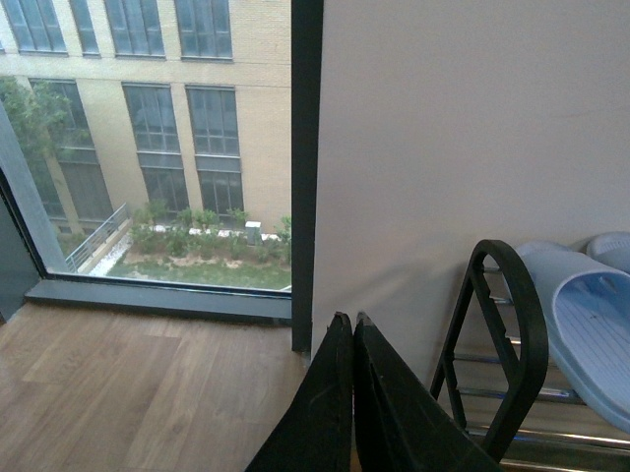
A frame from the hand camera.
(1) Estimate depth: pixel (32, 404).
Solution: About 0.839 m.
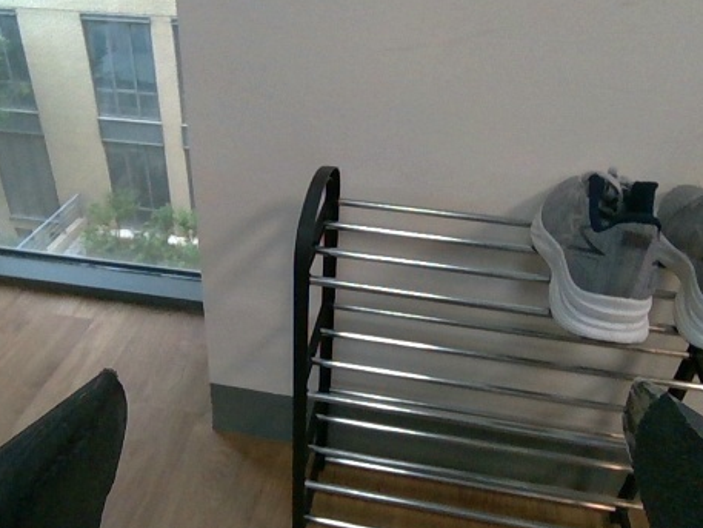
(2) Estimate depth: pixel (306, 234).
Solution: About 0.583 m.
